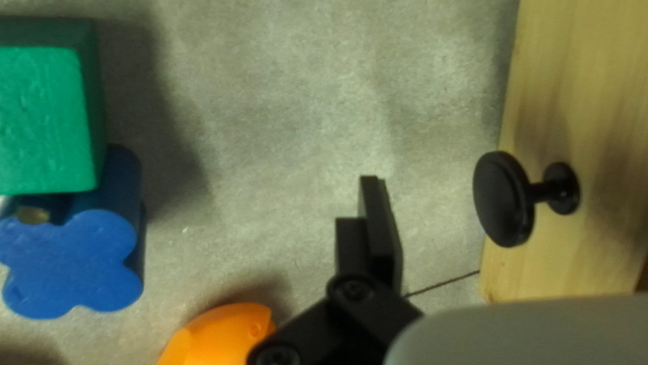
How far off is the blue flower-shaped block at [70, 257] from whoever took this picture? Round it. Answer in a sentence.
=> The picture puts the blue flower-shaped block at [70, 257] at a depth of 14 centimetres.
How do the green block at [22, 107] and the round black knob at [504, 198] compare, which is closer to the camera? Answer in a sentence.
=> Looking at the green block at [22, 107] and the round black knob at [504, 198], what sits nearer the lens is the green block.
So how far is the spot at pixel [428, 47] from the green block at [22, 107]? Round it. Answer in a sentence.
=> The green block at [22, 107] lies at a distance from the spot at pixel [428, 47] of about 13 centimetres.
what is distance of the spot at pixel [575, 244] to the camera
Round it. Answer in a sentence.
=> The spot at pixel [575, 244] is at a depth of 16 centimetres.
